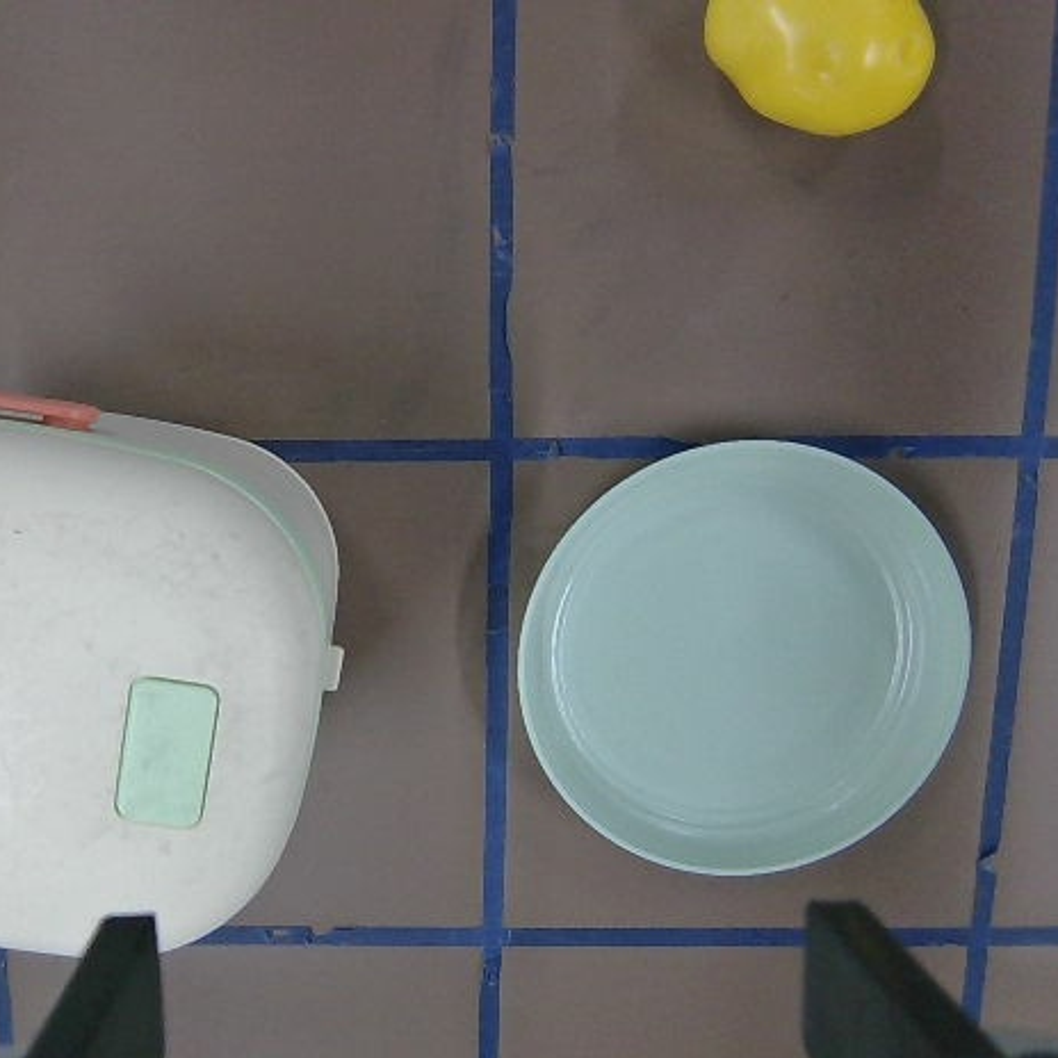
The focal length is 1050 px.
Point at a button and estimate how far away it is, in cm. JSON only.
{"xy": [172, 712], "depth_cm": 30.6}
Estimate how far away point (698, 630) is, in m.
0.482
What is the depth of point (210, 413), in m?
0.476
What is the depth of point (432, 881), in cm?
51.4
